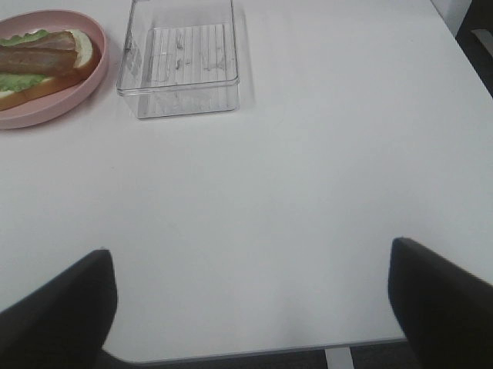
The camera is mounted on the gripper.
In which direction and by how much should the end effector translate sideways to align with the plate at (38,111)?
22.3 centimeters left, more or less.
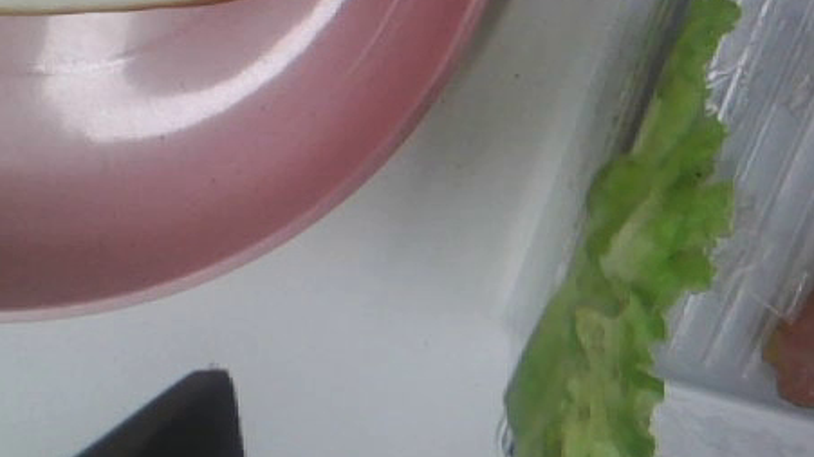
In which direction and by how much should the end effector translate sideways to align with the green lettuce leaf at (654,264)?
3.1 centimeters right, more or less.
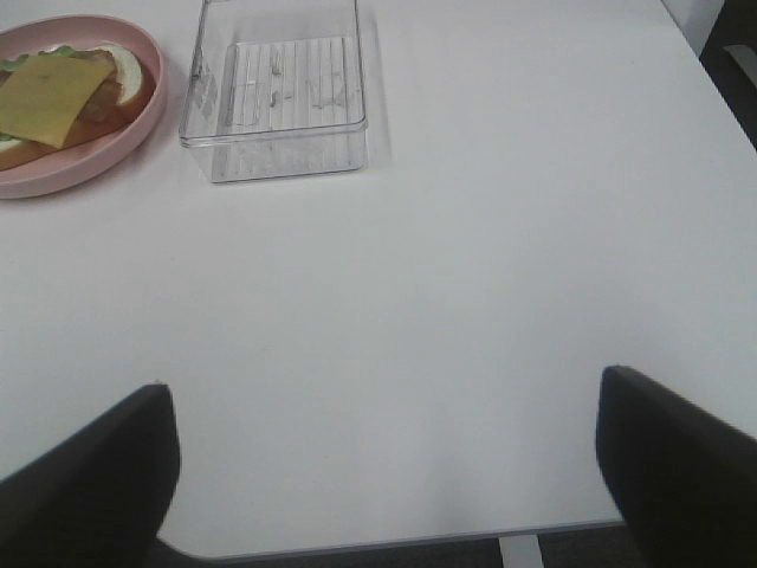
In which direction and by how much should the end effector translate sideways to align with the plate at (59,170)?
22.2 centimeters left, more or less.
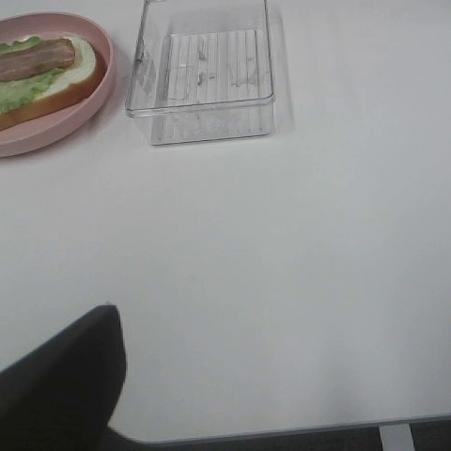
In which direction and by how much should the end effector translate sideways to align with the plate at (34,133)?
22.0 centimeters left, more or less.
